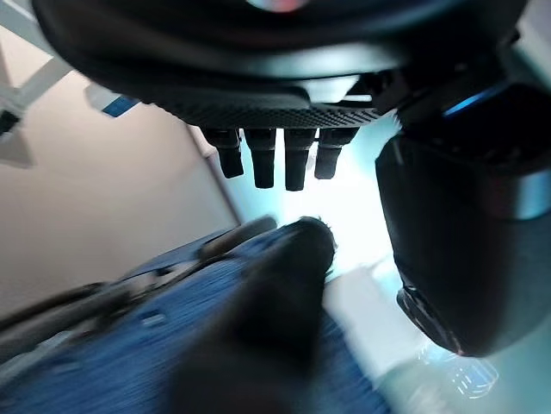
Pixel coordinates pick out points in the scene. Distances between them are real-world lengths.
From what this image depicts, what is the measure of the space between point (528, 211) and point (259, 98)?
0.06m

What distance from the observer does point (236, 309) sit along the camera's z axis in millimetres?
63

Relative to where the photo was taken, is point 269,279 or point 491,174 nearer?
point 491,174

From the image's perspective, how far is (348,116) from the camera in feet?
0.25

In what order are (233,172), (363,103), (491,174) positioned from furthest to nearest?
(233,172) > (363,103) > (491,174)

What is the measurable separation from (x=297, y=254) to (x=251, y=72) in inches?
2.28

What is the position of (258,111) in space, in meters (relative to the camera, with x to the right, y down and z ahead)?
(-0.008, -0.029, 0.072)

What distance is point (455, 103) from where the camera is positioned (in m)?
0.05

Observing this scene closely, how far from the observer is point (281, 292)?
0.07 m

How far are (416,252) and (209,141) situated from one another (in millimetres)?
99

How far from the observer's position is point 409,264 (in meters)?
0.07

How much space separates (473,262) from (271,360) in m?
0.05

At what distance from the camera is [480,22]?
4.6cm

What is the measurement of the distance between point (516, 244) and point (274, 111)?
0.06 metres

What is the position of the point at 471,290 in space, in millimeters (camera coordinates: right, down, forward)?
(42, 17, 59)

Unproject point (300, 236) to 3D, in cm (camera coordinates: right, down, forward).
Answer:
(0.6, 0.9, 11.3)

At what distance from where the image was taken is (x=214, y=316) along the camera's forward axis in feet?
0.21

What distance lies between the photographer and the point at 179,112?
0.07 m

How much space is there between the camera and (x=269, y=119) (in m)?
0.08

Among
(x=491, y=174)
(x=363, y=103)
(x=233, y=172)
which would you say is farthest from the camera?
(x=233, y=172)

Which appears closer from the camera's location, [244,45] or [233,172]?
[244,45]

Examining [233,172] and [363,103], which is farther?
[233,172]
